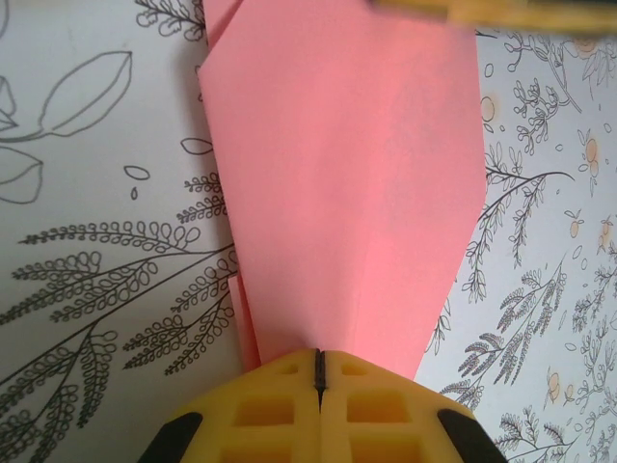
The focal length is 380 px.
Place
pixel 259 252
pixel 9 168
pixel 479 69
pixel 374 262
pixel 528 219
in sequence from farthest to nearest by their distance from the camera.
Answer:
pixel 528 219
pixel 479 69
pixel 374 262
pixel 259 252
pixel 9 168

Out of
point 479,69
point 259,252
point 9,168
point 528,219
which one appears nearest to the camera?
point 9,168

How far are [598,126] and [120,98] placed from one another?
0.22 m

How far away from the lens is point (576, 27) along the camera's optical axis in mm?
90

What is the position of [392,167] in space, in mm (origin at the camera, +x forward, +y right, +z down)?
(106, 23, -18)

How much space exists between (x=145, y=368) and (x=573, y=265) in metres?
0.19

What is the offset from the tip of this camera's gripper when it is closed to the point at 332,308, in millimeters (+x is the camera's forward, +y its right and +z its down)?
(1, 3, -15)

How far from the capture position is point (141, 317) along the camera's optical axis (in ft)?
0.24

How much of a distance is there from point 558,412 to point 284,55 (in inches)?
7.98

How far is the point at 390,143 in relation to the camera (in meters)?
0.10

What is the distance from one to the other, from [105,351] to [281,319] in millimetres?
36

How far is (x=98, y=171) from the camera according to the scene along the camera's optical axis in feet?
0.22

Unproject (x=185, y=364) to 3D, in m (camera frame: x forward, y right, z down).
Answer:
(0.078, -0.026, 0.027)

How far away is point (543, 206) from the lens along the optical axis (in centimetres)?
16.1

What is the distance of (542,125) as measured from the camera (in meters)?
0.16

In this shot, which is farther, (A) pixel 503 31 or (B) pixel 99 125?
(A) pixel 503 31

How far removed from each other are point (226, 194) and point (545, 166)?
0.479 ft

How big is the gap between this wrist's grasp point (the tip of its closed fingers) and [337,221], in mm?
37

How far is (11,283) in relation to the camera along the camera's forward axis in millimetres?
61

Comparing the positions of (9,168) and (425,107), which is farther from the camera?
(425,107)

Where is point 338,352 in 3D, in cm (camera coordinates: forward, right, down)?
(8.7, 0.6, 2.8)

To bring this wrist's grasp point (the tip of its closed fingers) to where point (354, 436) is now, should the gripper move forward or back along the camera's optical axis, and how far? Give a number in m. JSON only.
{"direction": "back", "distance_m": 0.036}

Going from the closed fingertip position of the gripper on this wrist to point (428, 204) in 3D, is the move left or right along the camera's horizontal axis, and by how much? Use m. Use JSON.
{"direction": "right", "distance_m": 0.034}

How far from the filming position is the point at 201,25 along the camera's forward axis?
76mm

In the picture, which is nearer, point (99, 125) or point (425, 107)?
point (99, 125)

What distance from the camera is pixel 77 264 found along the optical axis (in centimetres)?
6.6

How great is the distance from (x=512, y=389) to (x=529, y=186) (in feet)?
0.28
